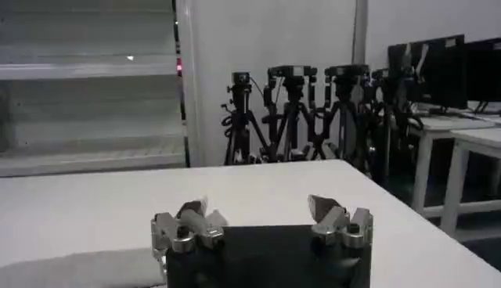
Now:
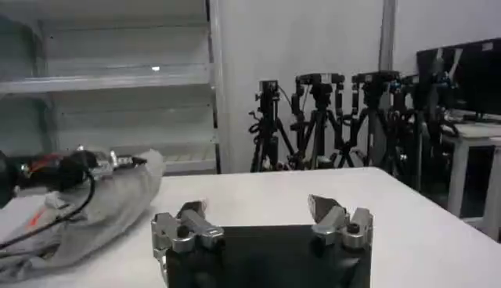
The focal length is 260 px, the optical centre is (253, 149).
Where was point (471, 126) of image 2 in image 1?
[435, 119]
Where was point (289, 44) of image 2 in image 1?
[262, 35]
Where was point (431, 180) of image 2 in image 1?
[398, 172]
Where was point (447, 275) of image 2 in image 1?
[397, 266]
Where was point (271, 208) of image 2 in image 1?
[233, 203]
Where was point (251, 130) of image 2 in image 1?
[224, 123]
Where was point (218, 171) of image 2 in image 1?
[188, 165]
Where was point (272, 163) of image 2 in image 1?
[243, 156]
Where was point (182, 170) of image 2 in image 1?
[150, 164]
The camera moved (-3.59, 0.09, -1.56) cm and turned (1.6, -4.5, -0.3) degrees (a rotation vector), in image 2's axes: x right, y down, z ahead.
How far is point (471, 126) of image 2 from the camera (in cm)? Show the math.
Same point in image 1: (435, 119)
Lens distortion: small
Without the rotation = (435, 119) rotated by (-1.6, 4.5, 0.3) degrees = (467, 126)
Shift in x = 467 - 471 = -4 px, too small to triangulate
Depth by eye ≈ 134.9 cm
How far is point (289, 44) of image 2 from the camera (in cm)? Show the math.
Same point in image 1: (262, 35)
Lens distortion: small
Without the rotation = (262, 35) rotated by (-1.6, 4.5, 0.3) degrees = (283, 43)
Shift in x = 283 - 289 = -6 px, too small to triangulate
Depth by eye ≈ 159.4 cm
